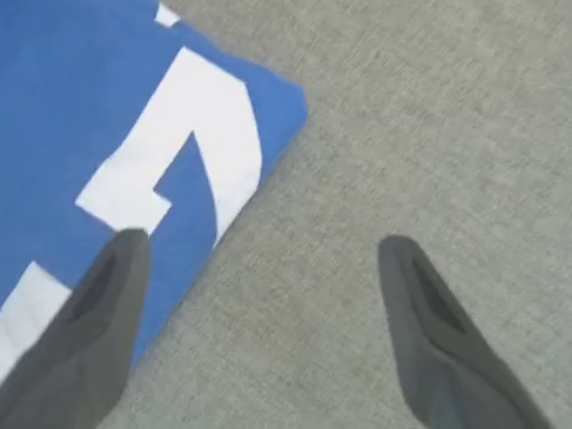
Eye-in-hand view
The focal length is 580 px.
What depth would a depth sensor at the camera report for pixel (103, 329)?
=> about 8.3cm
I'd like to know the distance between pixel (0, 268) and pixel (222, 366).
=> about 7.5cm
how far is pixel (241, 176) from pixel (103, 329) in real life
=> about 9.2cm
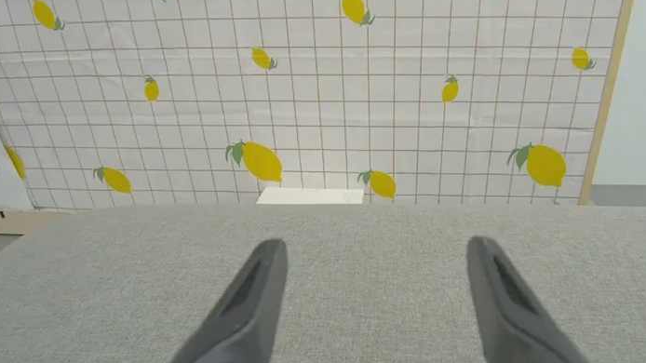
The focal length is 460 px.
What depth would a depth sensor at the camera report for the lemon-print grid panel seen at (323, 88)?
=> about 94.6cm
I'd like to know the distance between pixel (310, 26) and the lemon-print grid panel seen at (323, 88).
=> about 11.9cm
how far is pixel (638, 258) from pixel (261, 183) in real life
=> about 82.3cm
